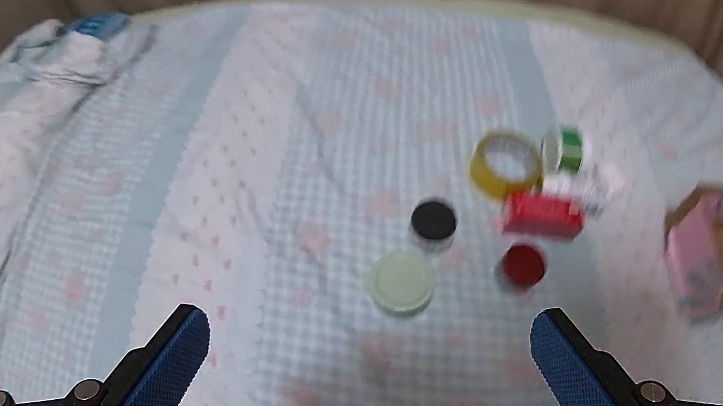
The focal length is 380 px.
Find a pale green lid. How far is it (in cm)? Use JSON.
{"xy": [401, 281], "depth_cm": 41.9}
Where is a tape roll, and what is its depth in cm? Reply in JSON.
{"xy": [497, 150], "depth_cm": 53.5}
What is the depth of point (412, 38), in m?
0.679
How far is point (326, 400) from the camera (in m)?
0.358
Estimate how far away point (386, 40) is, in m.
0.675
